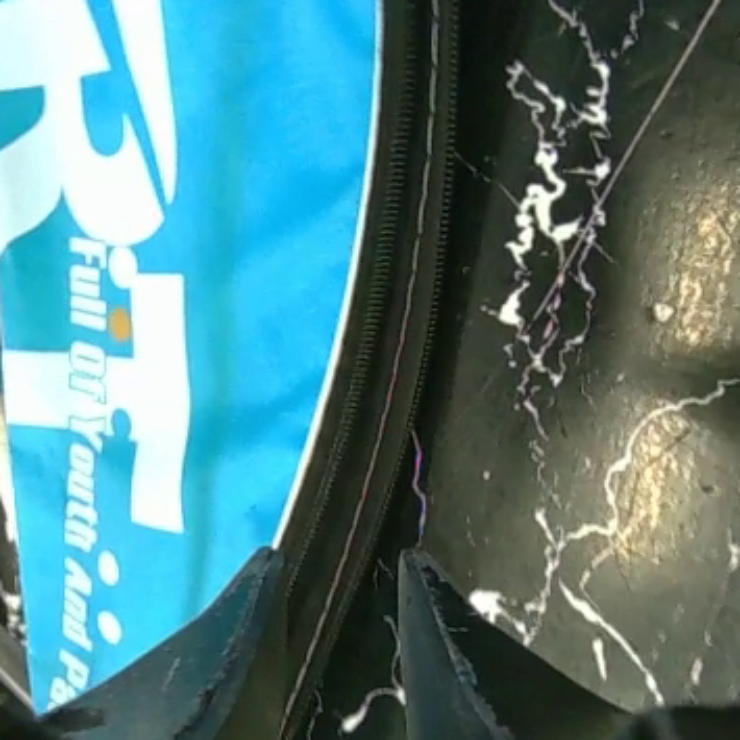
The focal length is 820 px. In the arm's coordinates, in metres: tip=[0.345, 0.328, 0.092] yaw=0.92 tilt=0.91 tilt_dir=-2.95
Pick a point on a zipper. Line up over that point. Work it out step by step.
Zipper: at (405, 261)
Spot straight below the gripper: (557, 473)
Offset right in the image ≈ -0.030 m
Offset up in the image ≈ 0.050 m
Image right, in the arm's axes = (cos(yaw), sin(yaw)) = (cos(0.92), sin(0.92)) = (0.606, 0.796)
Image up, in the arm's axes = (-sin(yaw), cos(yaw)) = (-0.796, 0.606)
Move = offset right × image right + offset up × image up = -0.030 × (0.606, 0.796) + 0.050 × (-0.796, 0.606) = (-0.058, 0.006) m
New position = tip + move = (0.345, 0.328) + (-0.058, 0.006) = (0.287, 0.334) m
Distance to move = √((-0.058)² + 0.006²) = 0.058 m
Lined up before the move (within 0.02 m)? 0.058 ≥ 0.02, so no
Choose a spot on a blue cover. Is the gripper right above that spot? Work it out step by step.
Blue cover: at (178, 101)
Spot straight below the gripper: (557, 473)
Offset right in the image ≈ -0.113 m
Offset up in the image ≈ 0.091 m
Image right, in the arm's axes = (cos(yaw), sin(yaw)) = (cos(0.92), sin(0.92)) = (0.606, 0.796)
Image up, in the arm's axes = (-sin(yaw), cos(yaw)) = (-0.796, 0.606)
Move = offset right × image right + offset up × image up = -0.113 × (0.606, 0.796) + 0.091 × (-0.796, 0.606) = (-0.141, -0.035) m
New position = tip + move = (0.345, 0.328) + (-0.141, -0.035) = (0.204, 0.293) m
Distance to move = √((-0.141)² + (-0.035)²) = 0.145 m
Lined up (within 0.02 m)? 0.145 ≥ 0.02, so no
